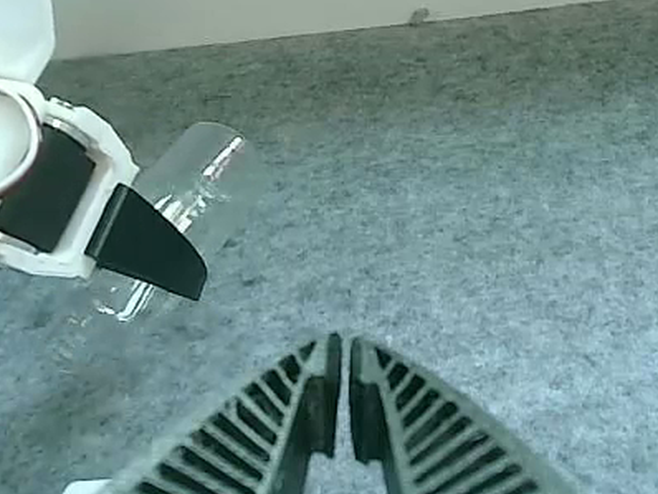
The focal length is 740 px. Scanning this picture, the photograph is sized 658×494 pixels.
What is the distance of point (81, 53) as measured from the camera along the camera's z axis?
0.47 meters

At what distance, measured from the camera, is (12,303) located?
0.31m

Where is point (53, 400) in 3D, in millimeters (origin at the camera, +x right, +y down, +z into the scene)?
(-94, 52, 270)

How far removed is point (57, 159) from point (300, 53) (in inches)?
9.57

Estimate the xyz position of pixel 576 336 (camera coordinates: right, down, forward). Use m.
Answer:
(0.084, 0.030, 0.249)

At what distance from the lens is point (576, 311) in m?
0.26

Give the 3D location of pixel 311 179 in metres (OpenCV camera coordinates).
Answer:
(-0.008, -0.031, 0.339)

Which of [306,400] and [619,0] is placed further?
[619,0]

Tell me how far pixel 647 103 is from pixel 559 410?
0.594ft

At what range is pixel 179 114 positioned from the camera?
40.0 centimetres

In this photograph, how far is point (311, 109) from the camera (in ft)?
1.26

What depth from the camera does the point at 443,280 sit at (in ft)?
0.91

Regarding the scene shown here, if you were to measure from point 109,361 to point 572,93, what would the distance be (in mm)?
242

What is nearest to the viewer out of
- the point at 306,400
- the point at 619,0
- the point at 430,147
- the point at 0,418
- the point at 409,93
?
the point at 306,400

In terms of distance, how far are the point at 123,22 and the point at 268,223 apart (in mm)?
204

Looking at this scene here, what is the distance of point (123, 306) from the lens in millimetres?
293

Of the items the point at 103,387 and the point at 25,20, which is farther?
the point at 103,387

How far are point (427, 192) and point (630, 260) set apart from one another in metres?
0.09

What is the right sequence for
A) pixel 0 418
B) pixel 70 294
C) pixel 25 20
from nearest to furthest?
pixel 25 20 < pixel 0 418 < pixel 70 294

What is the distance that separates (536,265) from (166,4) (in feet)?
0.93

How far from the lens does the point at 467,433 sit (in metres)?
0.10

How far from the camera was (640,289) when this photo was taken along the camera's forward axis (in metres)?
0.26

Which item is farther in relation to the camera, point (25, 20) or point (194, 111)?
point (194, 111)
